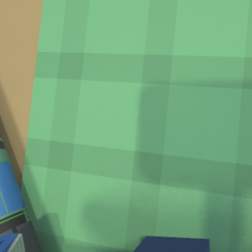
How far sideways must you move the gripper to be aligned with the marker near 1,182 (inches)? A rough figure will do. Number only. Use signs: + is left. 3
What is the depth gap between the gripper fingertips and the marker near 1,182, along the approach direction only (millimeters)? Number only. 25
